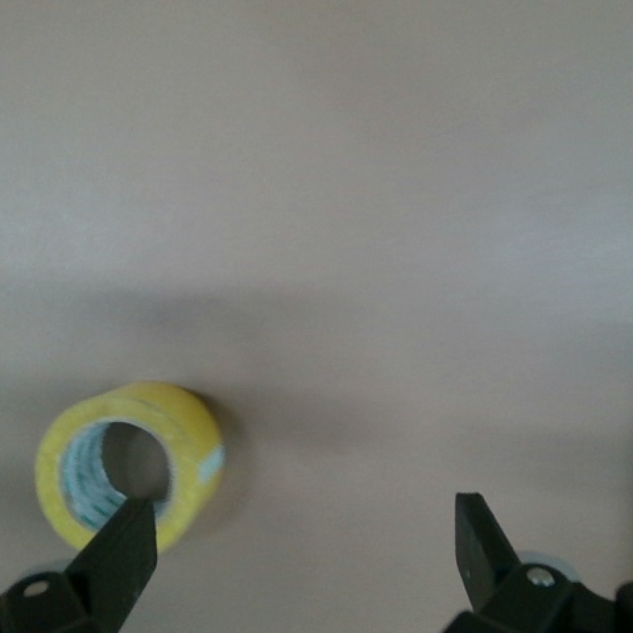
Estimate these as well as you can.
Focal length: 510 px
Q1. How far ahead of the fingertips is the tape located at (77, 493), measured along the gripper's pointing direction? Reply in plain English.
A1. Along where the gripper points, the separation between its tips and the tape located at (77, 493) is 6.3 in.

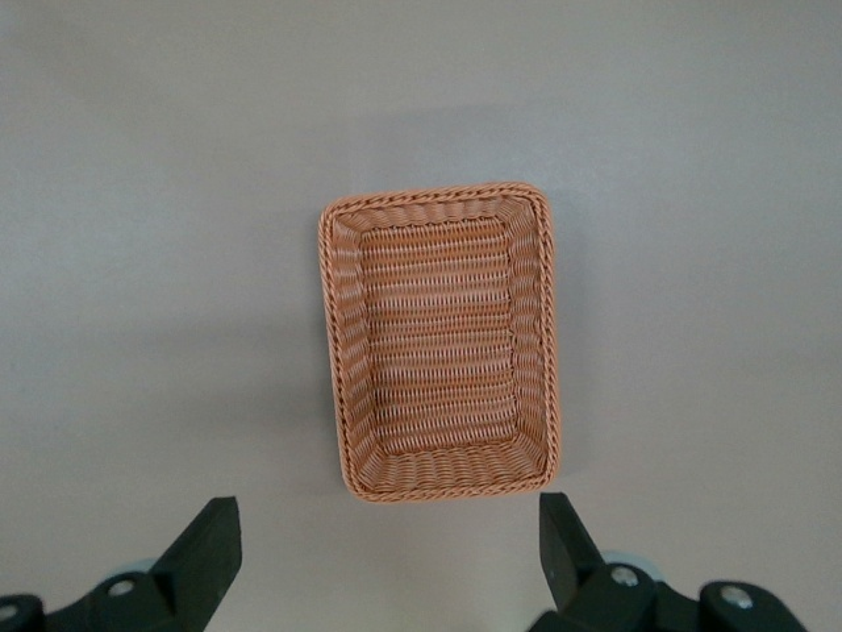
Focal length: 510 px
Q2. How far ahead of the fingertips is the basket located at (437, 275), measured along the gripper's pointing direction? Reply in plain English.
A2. Along where the gripper points, the separation between its tips and the basket located at (437, 275) is 17.2 in.

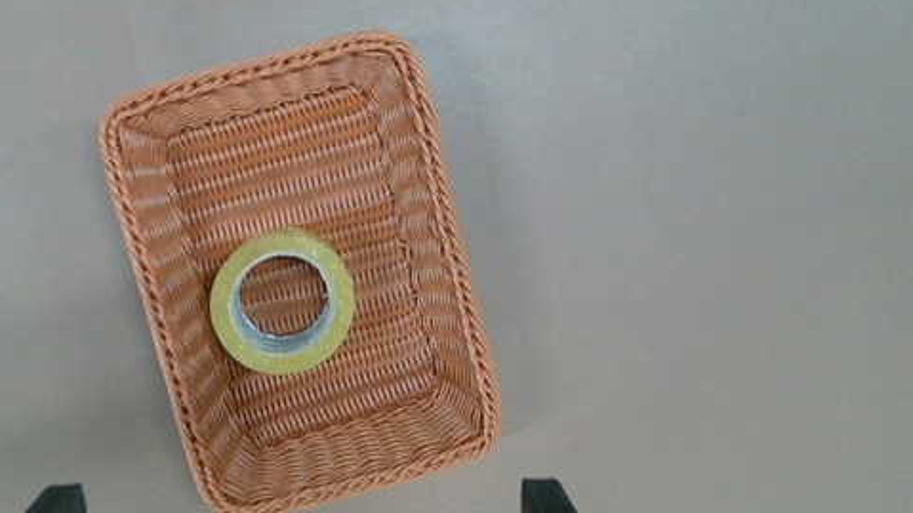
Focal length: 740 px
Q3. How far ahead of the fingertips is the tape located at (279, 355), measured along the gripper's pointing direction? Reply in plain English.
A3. Along where the gripper points, the separation between its tips and the tape located at (279, 355) is 16.5 in.

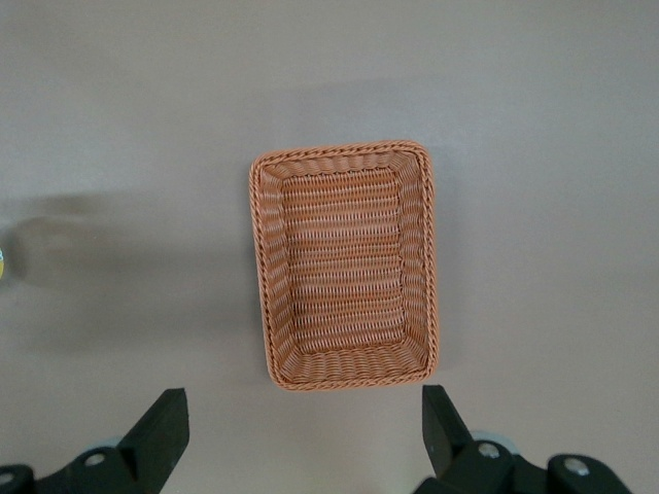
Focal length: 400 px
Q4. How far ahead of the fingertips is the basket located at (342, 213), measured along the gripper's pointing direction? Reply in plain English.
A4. Along where the gripper points, the separation between its tips and the basket located at (342, 213) is 17.1 in.

